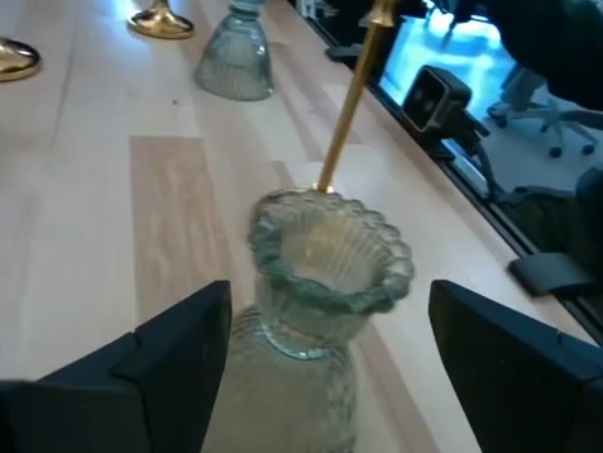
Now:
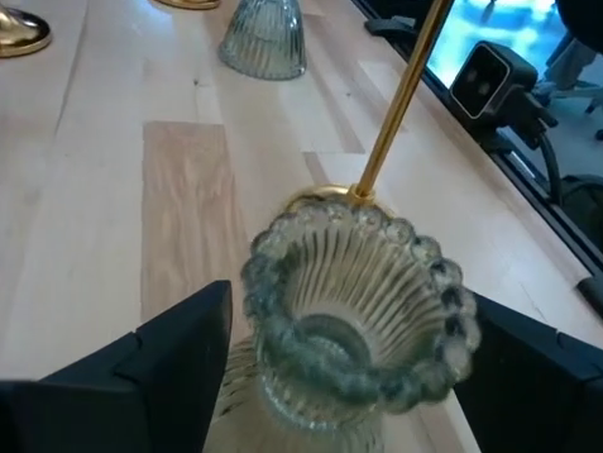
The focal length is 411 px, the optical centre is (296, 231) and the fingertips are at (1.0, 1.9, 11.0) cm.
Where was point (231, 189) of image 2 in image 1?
[210, 192]
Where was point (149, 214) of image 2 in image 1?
[139, 214]
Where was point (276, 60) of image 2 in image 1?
[246, 83]
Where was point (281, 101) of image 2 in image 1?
[252, 119]
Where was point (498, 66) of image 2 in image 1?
[439, 86]
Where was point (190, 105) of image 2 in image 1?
[170, 122]
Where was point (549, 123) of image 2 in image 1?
[483, 133]
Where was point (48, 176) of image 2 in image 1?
[47, 183]
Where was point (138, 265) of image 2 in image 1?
[132, 260]
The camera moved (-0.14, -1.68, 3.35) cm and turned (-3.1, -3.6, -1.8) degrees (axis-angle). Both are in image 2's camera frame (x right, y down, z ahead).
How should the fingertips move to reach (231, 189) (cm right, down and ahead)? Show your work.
In image 1: (210, 192)
Lens distortion: small
Without the rotation = (210, 192) rotated by (3.1, 3.6, 1.8) degrees = (238, 168)
Disparity in y = 168 − 189 = -21 px
Pixels from centre = 168 − 231 = -63 px
Depth = (focal length × move down − pixels from centre × move ahead) / disparity = (411 × (-1.68) − (-63) × 3.35) / (-21) = (-690.48 − (-211.05)) / (-21) = -479.43 / (-21) = 22.8 cm
Right of the camera = (x − centre x) × depth / focal length = (231 − 296) × 22.8 / 411 = -3.6 cm
Down from the camera = (y − centre y) × depth / focal length = (189 − 231) × 22.8 / 411 = -2.3 cm
Offset = (right, down, depth) − fingertips = (-3.6, -2.3, 22.8) − (1.0, 1.9, 11.0) = (-4.6, -4.2, 11.8) cm
Would the fingertips close on that exact spot? no
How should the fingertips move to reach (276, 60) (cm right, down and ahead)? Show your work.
In image 1: (246, 83)
Lens distortion: small
Without the rotation = (246, 83) rotated by (3.1, 3.6, 1.8) degrees = (276, 57)
Disparity in y = 57 − 60 = -3 px, too small to triangulate
Depth ≈ 31.5 cm
Right of the camera = (x − centre x) × depth / focal length = (276 − 296) × 31.5 / 411 = -1.5 cm
Down from the camera = (y − centre y) × depth / focal length = (60 − 231) × 31.5 / 411 = -13.1 cm
Offset = (right, down, depth) − fingertips = (-1.5, -13.1, 31.5) − (1.0, 1.9, 11.0) = (-2.5, -15.0, 20.5) cm
Would the fingertips close on that exact spot? no
